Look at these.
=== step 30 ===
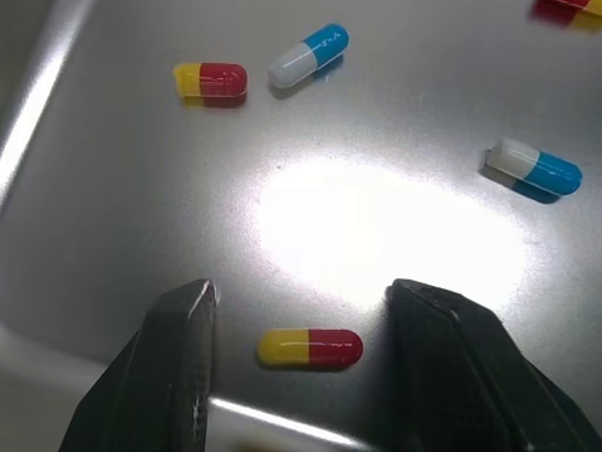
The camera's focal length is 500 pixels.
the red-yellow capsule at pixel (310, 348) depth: 10 cm
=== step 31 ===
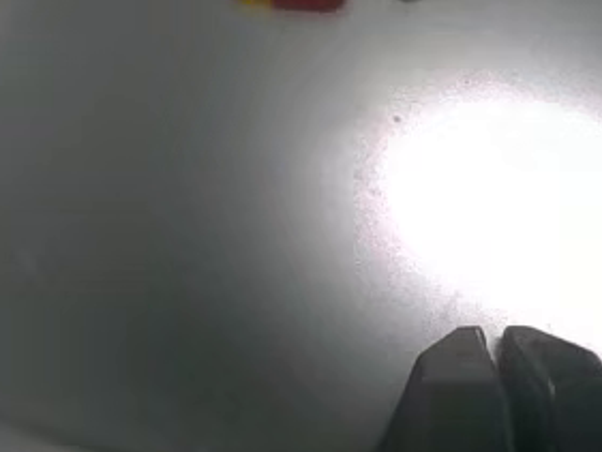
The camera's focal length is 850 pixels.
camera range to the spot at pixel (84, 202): 12 cm
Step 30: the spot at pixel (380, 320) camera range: 11 cm
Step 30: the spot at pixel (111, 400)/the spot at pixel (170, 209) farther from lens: the spot at pixel (170, 209)
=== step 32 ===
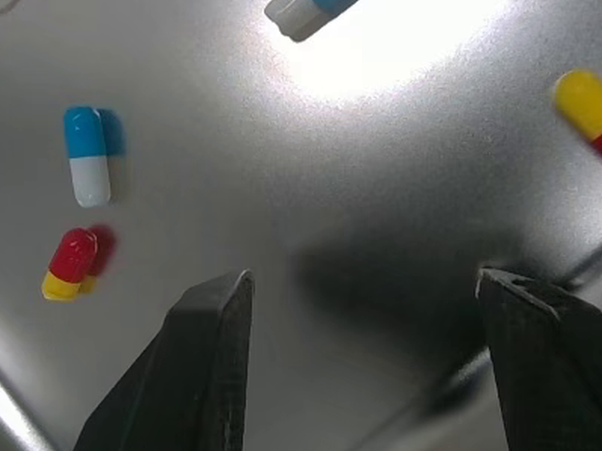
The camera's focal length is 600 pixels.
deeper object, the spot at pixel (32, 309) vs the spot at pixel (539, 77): the spot at pixel (32, 309)
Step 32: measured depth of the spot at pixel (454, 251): 11 cm
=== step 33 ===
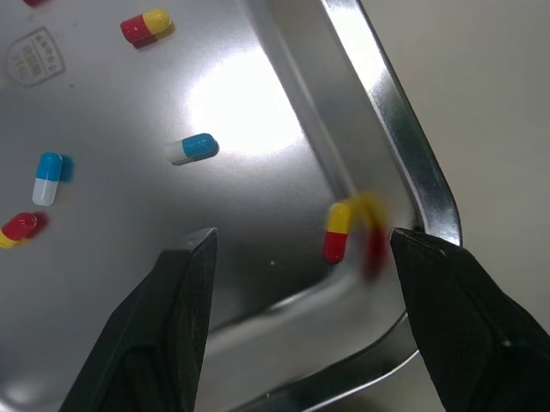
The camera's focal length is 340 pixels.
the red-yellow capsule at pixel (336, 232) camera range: 12 cm
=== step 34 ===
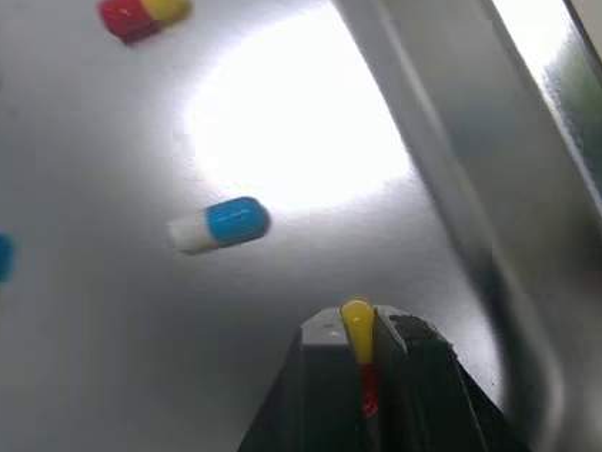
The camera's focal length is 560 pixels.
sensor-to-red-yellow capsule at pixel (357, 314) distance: 10 cm
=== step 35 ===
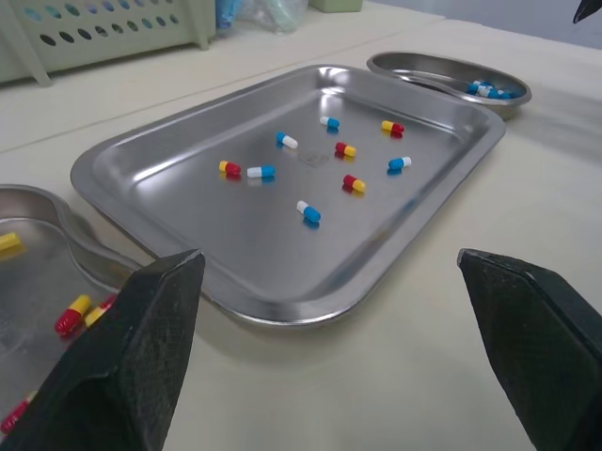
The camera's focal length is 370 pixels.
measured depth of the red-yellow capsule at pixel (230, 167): 28 cm
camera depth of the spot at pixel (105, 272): 19 cm
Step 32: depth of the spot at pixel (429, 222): 11 cm
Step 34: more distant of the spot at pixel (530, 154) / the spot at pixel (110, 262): the spot at pixel (110, 262)
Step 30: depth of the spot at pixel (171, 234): 11 cm
